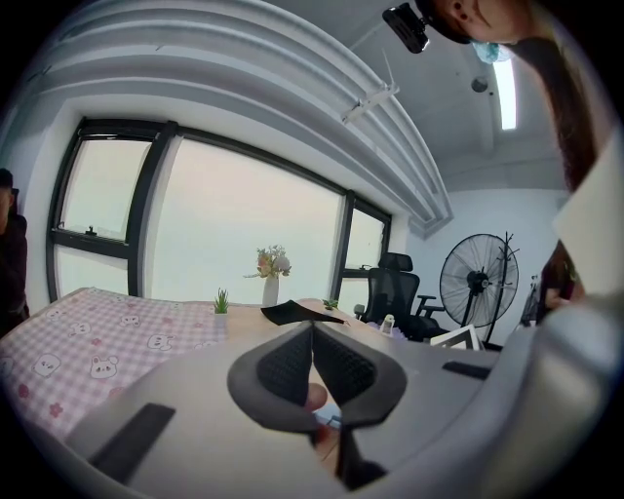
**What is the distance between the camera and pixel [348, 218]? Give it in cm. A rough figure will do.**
151

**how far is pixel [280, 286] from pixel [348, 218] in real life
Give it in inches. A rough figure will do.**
38

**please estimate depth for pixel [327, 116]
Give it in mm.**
824

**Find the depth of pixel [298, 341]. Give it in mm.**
84

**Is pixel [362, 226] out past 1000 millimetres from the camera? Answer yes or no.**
yes

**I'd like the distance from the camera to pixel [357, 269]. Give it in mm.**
1689

